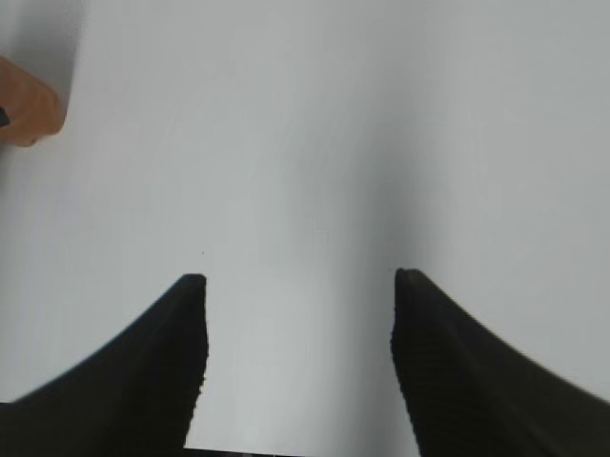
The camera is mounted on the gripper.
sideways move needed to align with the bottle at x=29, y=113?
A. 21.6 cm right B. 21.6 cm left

B

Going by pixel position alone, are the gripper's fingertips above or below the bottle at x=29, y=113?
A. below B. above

A

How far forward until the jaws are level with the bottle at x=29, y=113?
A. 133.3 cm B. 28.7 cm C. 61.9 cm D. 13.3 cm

B

